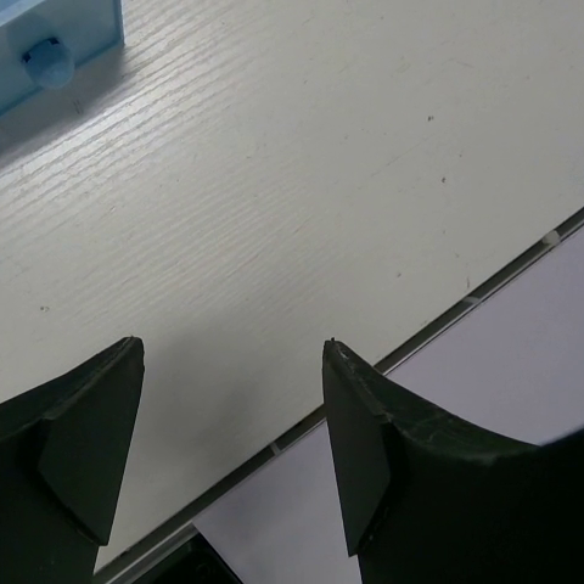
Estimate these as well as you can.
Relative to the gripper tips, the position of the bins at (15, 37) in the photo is higher.
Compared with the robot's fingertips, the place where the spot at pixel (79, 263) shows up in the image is higher.
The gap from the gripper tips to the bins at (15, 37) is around 5.2 in.
